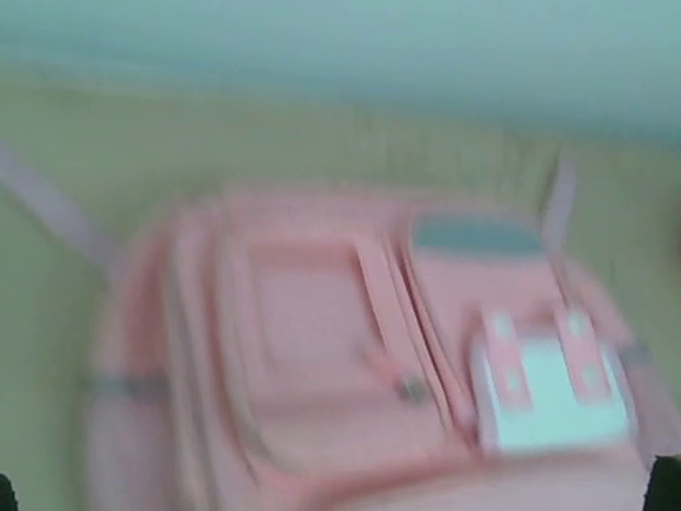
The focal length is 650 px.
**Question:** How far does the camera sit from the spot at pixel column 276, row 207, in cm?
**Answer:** Roughly 39.1 cm

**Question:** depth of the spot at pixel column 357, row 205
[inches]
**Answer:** Roughly 16.1 in

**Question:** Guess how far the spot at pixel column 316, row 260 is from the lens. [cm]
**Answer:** Roughly 37.5 cm

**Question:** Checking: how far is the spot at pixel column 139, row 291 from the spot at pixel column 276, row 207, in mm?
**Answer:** Roughly 94 mm

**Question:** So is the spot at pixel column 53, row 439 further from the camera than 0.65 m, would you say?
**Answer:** No

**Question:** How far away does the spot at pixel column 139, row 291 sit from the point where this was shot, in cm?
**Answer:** Roughly 36.9 cm

